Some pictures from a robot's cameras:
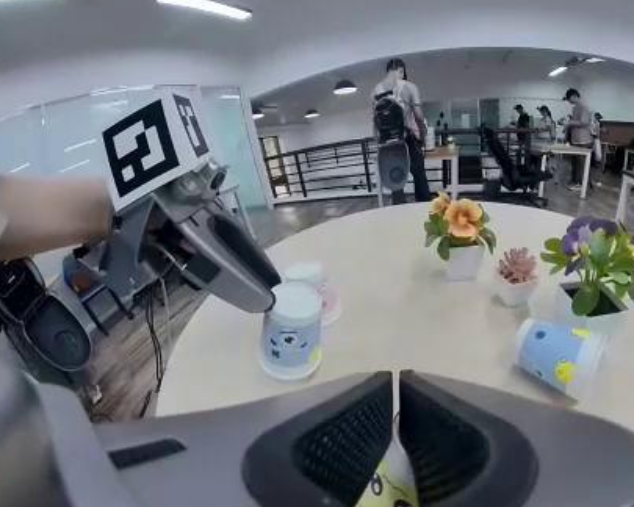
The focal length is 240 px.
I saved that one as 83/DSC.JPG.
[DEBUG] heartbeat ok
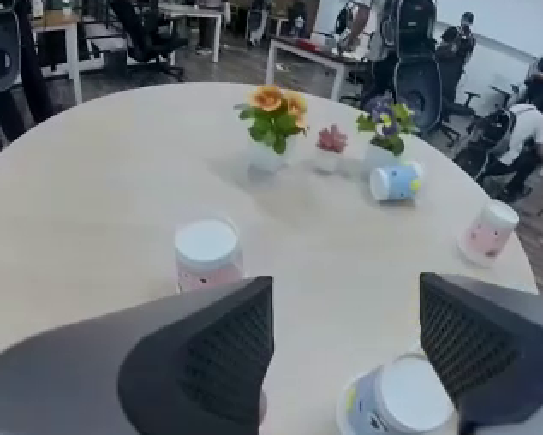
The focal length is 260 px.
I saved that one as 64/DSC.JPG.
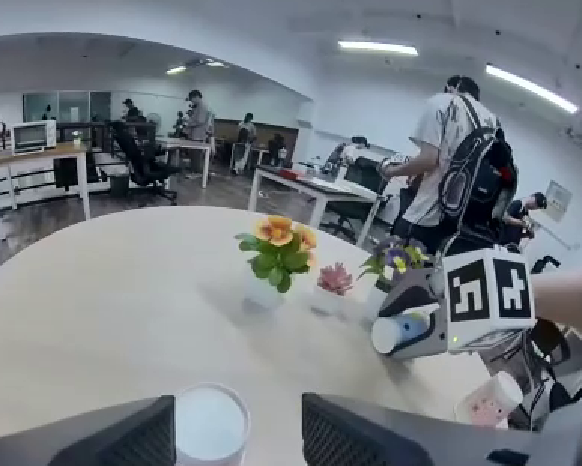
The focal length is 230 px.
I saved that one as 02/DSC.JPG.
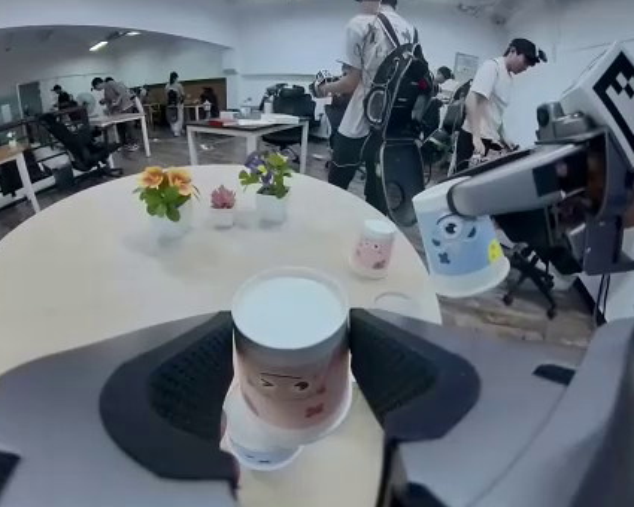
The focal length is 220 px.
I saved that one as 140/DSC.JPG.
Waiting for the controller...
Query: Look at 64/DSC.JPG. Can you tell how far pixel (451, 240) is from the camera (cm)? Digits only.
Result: 34.9
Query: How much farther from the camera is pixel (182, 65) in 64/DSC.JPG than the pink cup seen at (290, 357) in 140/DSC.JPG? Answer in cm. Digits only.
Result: 300.9
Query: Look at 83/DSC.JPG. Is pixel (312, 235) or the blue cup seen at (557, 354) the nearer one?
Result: blue cup seen at (557, 354)
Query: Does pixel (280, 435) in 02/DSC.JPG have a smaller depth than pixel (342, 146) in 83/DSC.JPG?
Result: yes
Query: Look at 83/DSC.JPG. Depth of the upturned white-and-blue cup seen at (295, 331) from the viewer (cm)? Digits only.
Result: 21.1
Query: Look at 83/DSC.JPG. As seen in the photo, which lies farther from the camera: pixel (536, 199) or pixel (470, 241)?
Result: pixel (536, 199)
